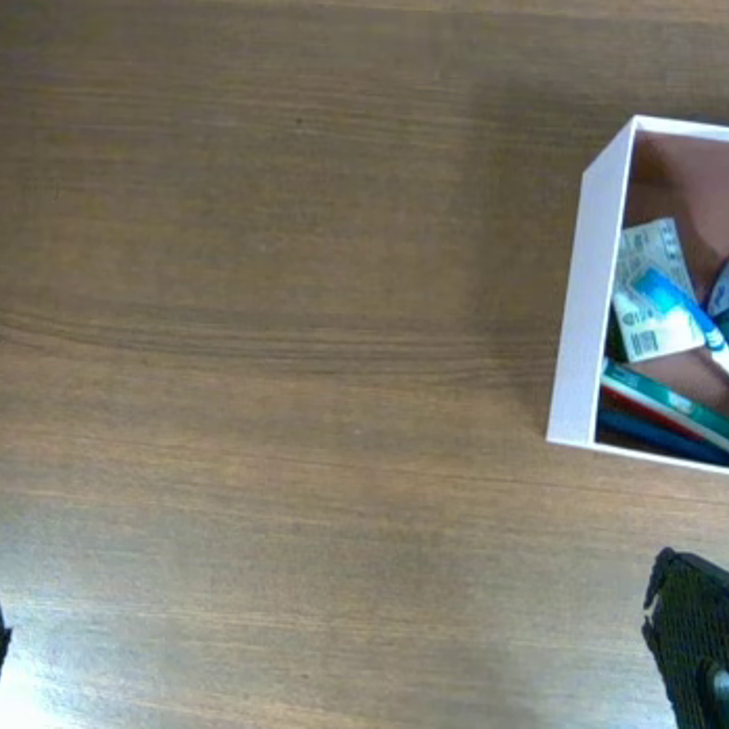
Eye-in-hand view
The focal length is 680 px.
Checking: how far is the toothbrush from my camera right now? Report lengths in cm. Just the number.
42.2
How far to the side of the end effector does the toothbrush lie? Report lengths in cm.
right 19.9
